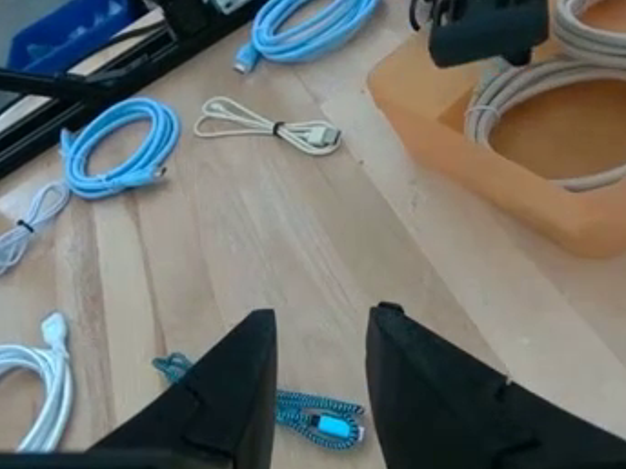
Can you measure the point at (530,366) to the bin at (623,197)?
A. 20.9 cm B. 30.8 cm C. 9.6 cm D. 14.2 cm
C
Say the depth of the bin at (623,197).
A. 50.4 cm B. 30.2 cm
B
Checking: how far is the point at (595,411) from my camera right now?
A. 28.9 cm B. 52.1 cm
A
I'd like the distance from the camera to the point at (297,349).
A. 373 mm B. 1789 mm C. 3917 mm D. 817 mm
A
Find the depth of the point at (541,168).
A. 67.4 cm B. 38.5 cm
B
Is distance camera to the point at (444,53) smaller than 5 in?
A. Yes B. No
B
